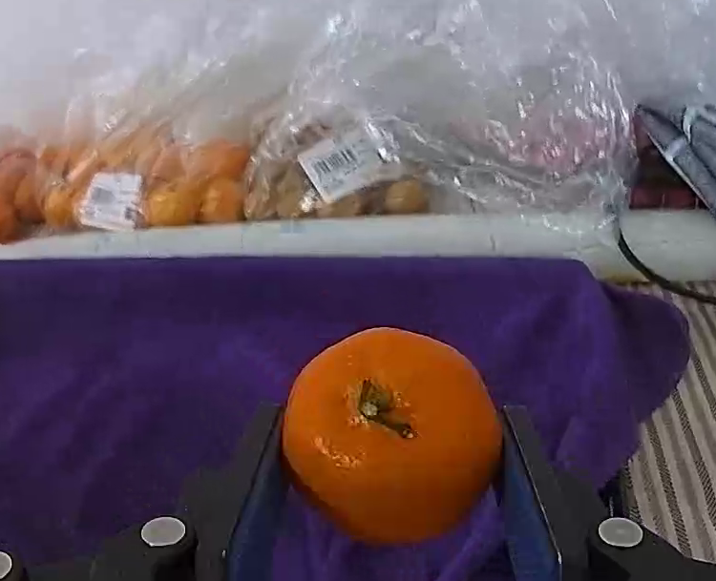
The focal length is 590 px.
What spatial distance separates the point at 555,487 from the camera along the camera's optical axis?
8.6cm

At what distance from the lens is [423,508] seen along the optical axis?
0.316 feet

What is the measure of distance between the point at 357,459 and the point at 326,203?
22.9 cm

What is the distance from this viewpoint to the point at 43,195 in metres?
0.39

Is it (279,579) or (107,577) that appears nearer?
(107,577)

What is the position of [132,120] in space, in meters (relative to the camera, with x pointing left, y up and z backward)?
(0.160, 0.117, -0.380)

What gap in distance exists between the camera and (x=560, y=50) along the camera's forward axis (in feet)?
0.81

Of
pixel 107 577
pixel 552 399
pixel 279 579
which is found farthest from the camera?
pixel 552 399

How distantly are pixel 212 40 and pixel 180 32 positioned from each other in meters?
0.03

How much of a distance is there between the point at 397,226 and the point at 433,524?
0.653ft

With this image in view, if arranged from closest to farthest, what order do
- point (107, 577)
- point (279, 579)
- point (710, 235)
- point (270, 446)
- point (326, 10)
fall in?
point (107, 577) < point (270, 446) < point (279, 579) < point (710, 235) < point (326, 10)

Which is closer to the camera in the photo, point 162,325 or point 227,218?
point 162,325

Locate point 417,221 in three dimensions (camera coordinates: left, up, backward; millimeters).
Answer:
(-29, 34, -286)

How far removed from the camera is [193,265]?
0.28 metres

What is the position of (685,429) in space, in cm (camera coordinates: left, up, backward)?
(-13.1, -5.7, -20.6)

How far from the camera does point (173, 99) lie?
14.68 inches

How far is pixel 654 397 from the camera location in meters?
0.22

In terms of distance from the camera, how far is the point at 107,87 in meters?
0.38

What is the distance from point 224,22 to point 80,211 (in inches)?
6.25

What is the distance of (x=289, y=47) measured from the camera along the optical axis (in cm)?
34.4

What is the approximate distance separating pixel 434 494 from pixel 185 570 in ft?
0.14

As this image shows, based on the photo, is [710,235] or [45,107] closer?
[710,235]

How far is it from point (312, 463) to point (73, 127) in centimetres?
39.2
